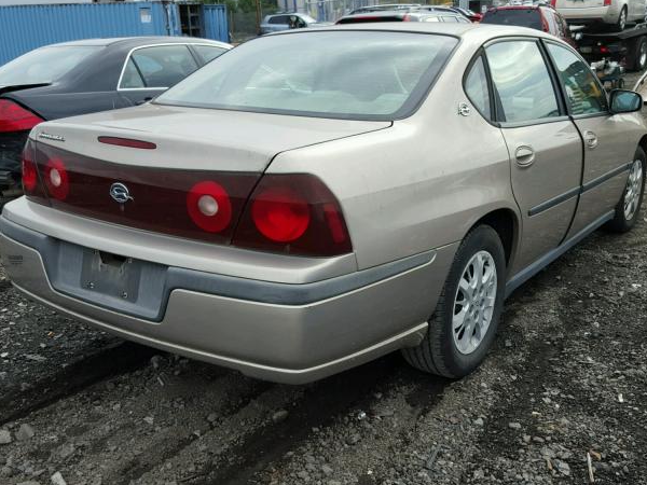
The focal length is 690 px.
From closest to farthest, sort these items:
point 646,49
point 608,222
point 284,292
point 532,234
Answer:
point 284,292, point 532,234, point 608,222, point 646,49

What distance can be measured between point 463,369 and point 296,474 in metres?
0.97

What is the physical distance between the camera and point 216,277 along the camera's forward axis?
2295 millimetres

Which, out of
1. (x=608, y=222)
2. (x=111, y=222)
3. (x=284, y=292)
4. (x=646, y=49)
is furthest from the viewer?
(x=646, y=49)

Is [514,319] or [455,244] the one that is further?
[514,319]

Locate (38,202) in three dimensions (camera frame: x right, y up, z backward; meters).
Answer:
(-1.22, 0.17, -2.96)

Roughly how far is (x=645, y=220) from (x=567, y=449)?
3.61 meters

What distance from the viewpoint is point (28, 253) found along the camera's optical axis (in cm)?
284

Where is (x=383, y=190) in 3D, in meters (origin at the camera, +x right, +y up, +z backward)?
(0.21, 0.18, -2.43)

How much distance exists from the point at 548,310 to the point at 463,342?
1069 mm

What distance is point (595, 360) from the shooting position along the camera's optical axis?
3.34 meters

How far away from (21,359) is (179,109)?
1.46m

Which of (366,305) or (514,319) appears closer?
(366,305)

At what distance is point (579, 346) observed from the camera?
3.49 meters

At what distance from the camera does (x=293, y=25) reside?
2762cm

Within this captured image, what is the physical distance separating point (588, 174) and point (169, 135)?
2.59 m

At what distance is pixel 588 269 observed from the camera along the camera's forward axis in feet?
15.0

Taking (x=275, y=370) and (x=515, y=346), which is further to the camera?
(x=515, y=346)

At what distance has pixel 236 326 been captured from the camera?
2292mm

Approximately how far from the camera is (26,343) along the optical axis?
11.7 ft

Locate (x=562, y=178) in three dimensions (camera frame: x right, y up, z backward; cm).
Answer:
(126, 34, -365)

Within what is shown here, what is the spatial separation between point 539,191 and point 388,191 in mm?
1278

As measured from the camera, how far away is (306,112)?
9.47 ft
